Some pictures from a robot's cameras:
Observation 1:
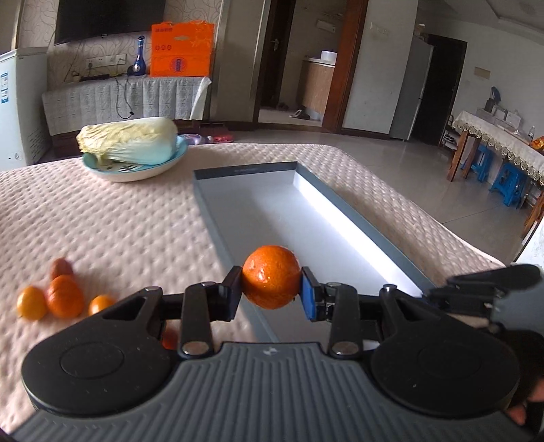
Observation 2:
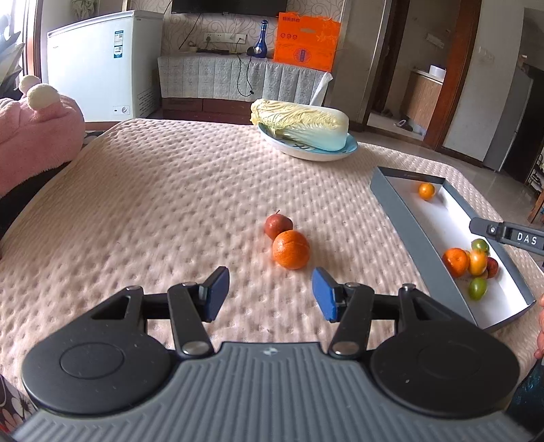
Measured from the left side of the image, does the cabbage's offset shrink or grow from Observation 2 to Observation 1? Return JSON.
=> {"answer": "shrink"}
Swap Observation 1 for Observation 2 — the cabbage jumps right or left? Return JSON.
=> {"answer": "right"}
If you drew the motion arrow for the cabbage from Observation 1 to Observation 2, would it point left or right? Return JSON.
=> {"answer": "right"}
